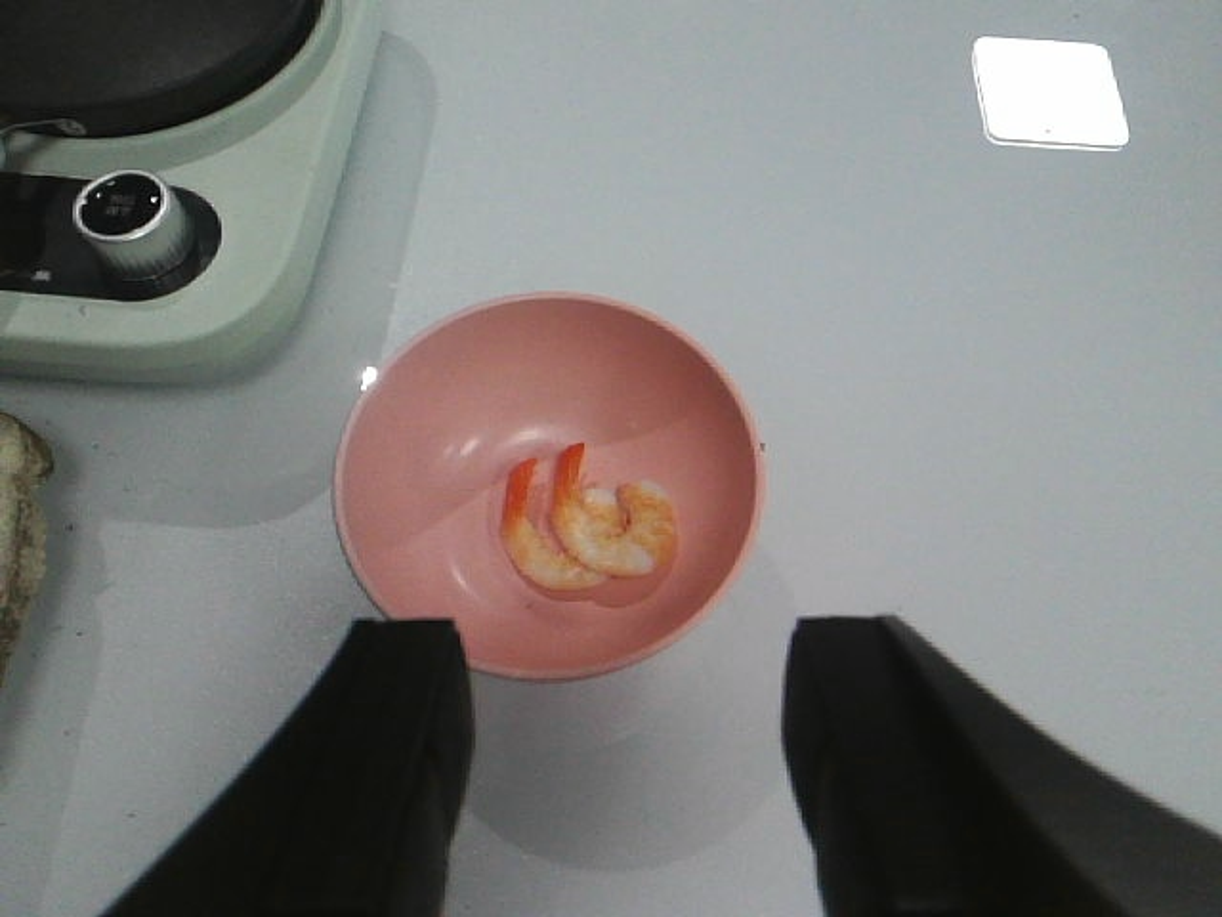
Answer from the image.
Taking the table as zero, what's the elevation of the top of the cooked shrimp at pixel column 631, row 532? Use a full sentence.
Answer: The top of the cooked shrimp at pixel column 631, row 532 is 2 cm above the table.
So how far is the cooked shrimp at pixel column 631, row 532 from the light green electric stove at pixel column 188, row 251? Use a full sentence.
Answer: A string stretched from the cooked shrimp at pixel column 631, row 532 to the light green electric stove at pixel column 188, row 251 would measure 18 cm.
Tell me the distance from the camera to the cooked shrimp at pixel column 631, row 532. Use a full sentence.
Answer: The z-distance from the camera to the cooked shrimp at pixel column 631, row 532 is 33 cm.
